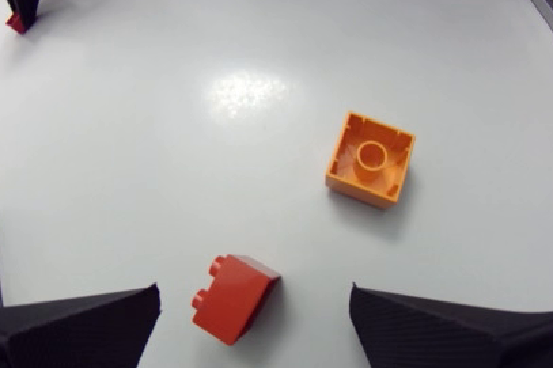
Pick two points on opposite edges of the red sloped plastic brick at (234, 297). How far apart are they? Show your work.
True span ≈ 2.1 cm
Edges: (210, 282), (256, 311)
Span in the image = √((256 − 210)² + (311 − 282)²) = 54 px
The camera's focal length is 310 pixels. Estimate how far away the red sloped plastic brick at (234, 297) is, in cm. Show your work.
Depth = focal length × true span ÷ span in the image = 310 × 2.1 ÷ 54 = 12.1 cm
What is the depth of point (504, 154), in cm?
12.4
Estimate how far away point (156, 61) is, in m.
0.177
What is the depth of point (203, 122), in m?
0.162
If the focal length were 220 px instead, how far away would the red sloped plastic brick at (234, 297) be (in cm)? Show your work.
Depth = focal length × true span ÷ span in the image = 220 × 2.1 ÷ 54 = 8.6 cm
